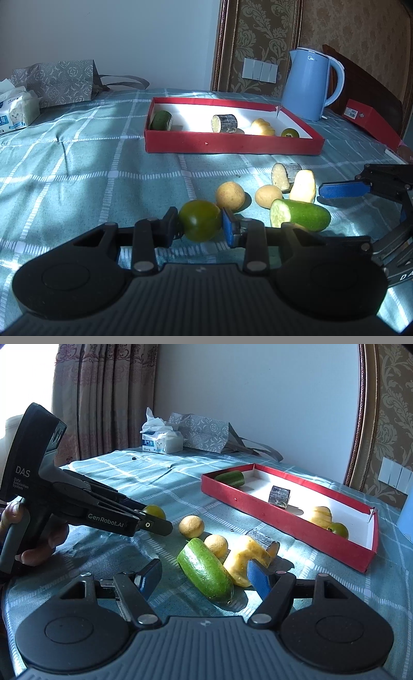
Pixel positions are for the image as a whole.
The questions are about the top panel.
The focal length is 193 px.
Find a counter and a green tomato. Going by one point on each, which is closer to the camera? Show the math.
Counter: at (103, 160), depth ≈ 23.1 cm
Green tomato: at (199, 223), depth ≈ 13.1 cm
Comparison: 13.1 < 23.1
Answer: green tomato
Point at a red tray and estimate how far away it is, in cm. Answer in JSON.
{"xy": [233, 147], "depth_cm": 27.4}
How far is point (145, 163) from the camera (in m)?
0.241
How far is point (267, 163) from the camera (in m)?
0.273
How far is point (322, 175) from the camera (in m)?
0.267
